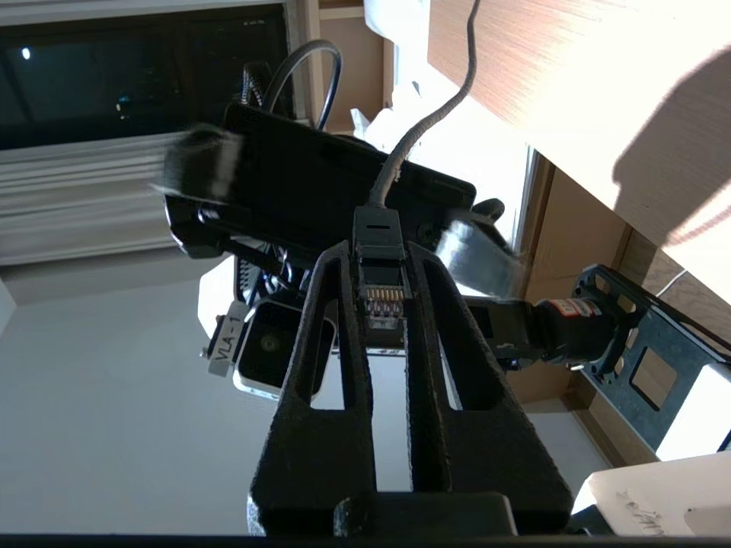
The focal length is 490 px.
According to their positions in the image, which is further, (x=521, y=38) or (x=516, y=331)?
(x=521, y=38)

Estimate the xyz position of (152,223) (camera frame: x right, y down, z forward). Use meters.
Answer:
(-1.228, -0.291, 2.762)

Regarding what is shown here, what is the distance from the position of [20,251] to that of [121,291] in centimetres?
61.0

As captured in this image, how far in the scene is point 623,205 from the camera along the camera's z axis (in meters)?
0.579

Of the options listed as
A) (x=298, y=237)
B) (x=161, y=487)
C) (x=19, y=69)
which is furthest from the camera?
(x=19, y=69)

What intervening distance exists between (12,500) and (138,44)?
2.142 m

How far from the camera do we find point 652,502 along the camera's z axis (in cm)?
32.7

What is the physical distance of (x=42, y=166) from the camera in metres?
2.493

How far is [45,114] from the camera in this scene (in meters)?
2.496

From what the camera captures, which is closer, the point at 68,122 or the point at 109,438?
the point at 109,438

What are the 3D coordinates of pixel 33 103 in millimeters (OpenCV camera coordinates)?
(-1732, -891, 2449)

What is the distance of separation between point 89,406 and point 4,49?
177.4cm

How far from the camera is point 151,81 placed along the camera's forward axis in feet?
8.279

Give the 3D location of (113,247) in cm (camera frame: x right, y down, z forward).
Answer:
(-148.6, -15.5, 281.2)

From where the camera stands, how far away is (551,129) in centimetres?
69.5

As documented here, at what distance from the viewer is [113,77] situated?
2466 millimetres

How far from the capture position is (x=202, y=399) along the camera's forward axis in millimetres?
2160

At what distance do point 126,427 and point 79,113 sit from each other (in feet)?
5.489

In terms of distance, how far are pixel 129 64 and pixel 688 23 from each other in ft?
8.661

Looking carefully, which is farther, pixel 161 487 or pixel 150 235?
pixel 150 235

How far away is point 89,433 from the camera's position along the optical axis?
6.655 feet

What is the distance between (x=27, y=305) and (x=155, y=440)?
1351 millimetres

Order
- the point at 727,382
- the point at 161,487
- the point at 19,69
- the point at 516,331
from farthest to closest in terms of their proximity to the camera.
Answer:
the point at 19,69, the point at 161,487, the point at 516,331, the point at 727,382
